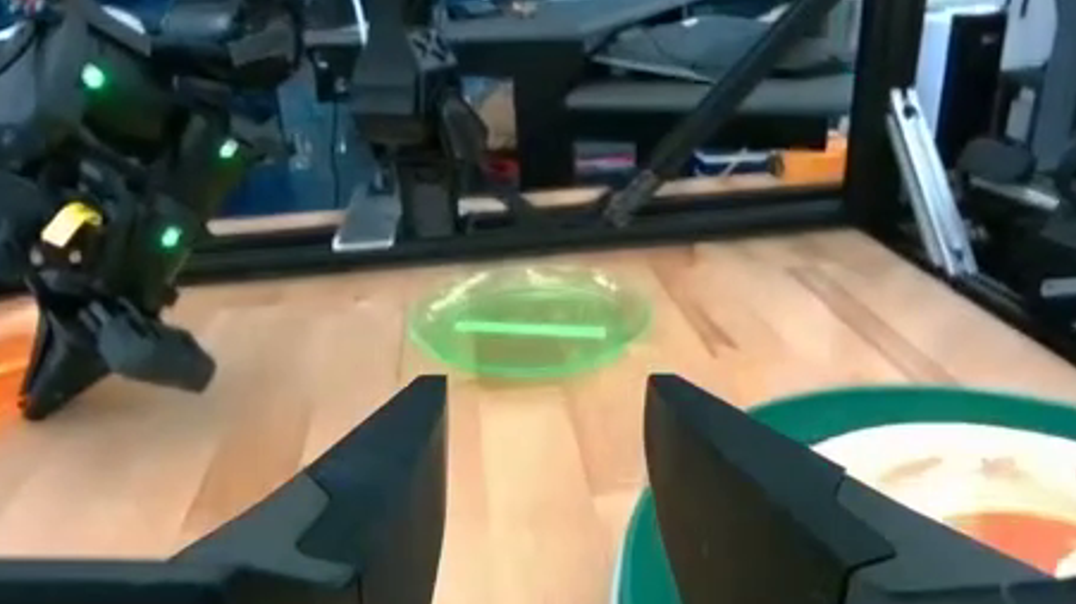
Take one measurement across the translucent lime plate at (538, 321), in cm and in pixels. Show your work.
Physical size ≈ 16.0 cm
Opposite edges: (409, 322), (647, 322)
Size in the image = 647 - 409 = 238 px
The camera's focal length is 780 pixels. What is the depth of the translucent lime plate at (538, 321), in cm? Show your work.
Distance from the camera = focal length × physical size / size in the image = 780 × 16.0 / 238 = 52.4 cm
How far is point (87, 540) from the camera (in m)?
0.347
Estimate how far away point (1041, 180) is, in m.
0.648
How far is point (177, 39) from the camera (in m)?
0.391
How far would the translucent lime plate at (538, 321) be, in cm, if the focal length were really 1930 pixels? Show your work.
Distance from the camera = focal length × physical size / size in the image = 1930 × 16.0 / 238 = 129.7 cm
